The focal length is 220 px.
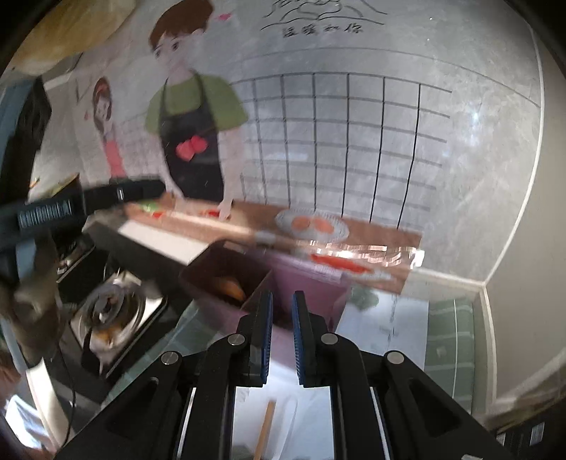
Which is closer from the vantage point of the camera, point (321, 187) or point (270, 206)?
point (321, 187)

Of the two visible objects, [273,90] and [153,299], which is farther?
[153,299]

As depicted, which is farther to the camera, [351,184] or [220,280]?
[220,280]

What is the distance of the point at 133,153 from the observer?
0.427 meters

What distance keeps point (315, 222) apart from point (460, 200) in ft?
0.705

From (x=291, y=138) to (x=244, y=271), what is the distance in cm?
18.7

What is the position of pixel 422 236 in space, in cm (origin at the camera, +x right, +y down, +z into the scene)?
(19.4, -0.6, 25.6)

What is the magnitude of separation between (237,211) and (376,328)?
302 mm

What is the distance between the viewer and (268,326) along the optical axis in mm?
90

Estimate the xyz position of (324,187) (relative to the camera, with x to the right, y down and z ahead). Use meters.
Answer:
(0.058, -0.072, 0.285)

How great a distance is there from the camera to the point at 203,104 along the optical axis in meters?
0.278

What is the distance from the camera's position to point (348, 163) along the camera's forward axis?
251 mm

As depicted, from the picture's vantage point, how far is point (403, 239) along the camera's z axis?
273 mm

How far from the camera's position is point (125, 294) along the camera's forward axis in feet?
1.013

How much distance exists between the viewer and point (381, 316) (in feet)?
0.956

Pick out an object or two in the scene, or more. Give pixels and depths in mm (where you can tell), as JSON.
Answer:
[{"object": "gas stove", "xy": [113, 311], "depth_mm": 278}, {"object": "orange-brown wooden spoon", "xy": [230, 288], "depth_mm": 280}, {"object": "wooden stick-like handle", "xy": [265, 432]}, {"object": "purple bin", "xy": [311, 283], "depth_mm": 240}]

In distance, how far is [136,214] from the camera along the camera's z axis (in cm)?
57.1

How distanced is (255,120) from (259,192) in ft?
0.375
